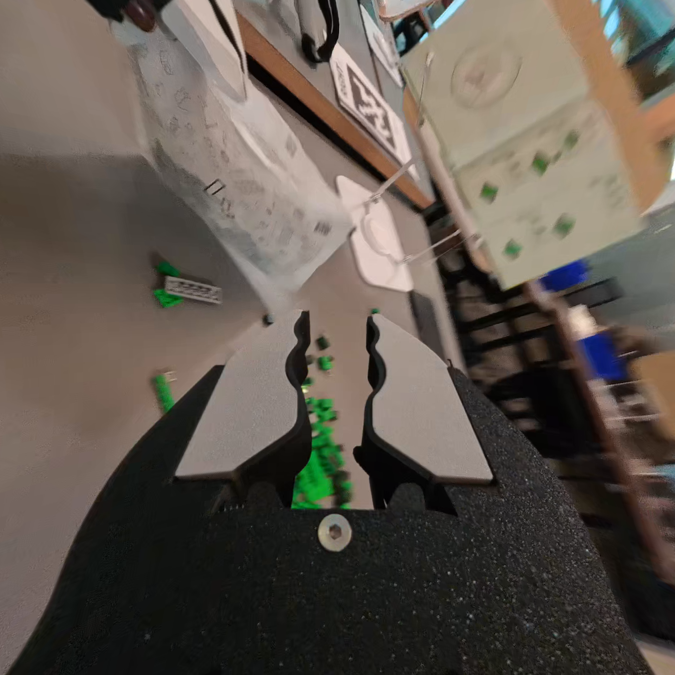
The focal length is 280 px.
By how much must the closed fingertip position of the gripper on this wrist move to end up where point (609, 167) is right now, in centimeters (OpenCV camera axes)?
(35.3, -21.1, 22.5)

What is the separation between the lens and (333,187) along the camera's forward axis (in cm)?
51.3

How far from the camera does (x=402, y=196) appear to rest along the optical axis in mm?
741

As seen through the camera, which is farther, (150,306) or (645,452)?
(645,452)

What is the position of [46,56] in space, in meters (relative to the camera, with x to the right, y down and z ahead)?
(-0.250, -0.242, 0.244)

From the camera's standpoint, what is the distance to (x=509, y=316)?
6.267 ft

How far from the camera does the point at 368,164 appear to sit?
649mm

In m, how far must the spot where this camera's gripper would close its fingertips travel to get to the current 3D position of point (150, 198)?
0.251

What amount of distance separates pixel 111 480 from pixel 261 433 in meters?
0.032

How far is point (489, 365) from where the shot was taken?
292.5 centimetres

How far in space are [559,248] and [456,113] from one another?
0.808 feet

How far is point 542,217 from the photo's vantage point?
40.6 centimetres

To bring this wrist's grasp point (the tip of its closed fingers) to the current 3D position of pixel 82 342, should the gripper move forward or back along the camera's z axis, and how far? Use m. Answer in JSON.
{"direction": "forward", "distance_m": 0.060}

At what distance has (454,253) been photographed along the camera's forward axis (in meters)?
2.939

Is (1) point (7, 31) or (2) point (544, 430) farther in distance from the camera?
(2) point (544, 430)

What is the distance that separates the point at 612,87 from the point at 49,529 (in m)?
0.695

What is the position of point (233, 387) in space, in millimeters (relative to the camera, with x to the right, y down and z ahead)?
(-31, 15, 84)

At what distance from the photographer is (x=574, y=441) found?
4.347 ft

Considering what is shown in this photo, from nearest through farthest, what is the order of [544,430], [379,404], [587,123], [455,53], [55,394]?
[379,404] < [55,394] < [587,123] < [455,53] < [544,430]

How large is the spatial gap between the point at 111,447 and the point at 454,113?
1.835 feet

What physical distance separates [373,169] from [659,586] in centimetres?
433.2

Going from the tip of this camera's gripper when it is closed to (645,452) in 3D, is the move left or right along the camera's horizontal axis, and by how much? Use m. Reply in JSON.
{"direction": "right", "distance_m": 1.628}

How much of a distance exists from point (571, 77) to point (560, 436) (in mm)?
1500

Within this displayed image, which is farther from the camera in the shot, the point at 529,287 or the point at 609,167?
the point at 529,287

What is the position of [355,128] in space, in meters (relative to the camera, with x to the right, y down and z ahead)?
(0.034, -0.401, 0.542)

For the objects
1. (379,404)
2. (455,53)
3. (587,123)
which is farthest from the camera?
(455,53)

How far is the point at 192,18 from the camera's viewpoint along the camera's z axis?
146 mm
